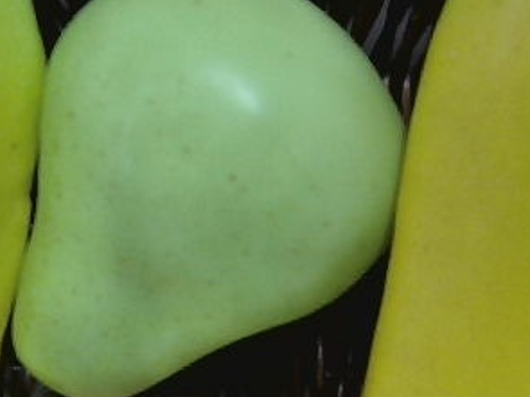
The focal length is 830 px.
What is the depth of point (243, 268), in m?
0.139
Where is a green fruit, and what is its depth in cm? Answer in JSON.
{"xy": [221, 146], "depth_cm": 13.1}
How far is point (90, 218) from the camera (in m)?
0.140
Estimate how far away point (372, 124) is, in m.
0.139
